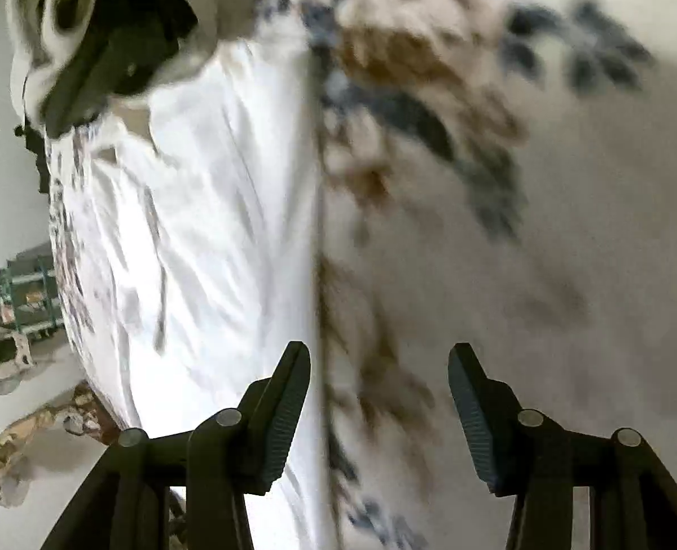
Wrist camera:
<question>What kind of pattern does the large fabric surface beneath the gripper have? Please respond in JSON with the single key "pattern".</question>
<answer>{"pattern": "floral"}</answer>
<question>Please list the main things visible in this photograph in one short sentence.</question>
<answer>The photograph shows a patterned fabric surface, a white cloth, a bundled grey and dark item, a teal shelf-like structure in the background and two dark gripper fingers.</answer>
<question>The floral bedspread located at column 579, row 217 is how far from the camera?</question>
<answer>Approx. 122 millimeters</answer>
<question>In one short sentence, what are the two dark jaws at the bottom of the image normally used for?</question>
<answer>They are normally used for grasping and holding objects.</answer>
